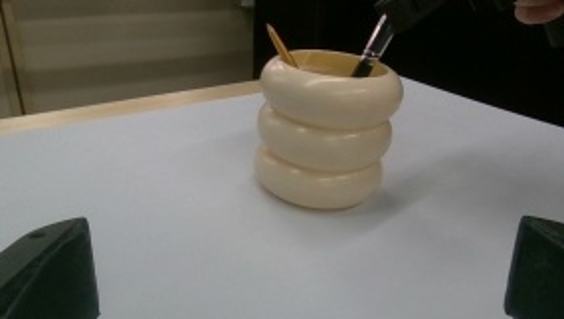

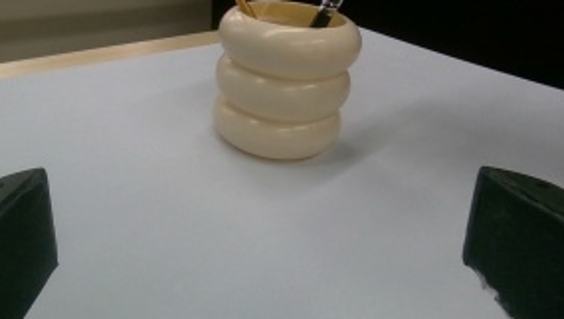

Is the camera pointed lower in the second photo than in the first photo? yes
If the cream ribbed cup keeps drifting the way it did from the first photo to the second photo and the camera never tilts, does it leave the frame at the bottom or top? top
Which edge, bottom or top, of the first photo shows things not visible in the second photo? top
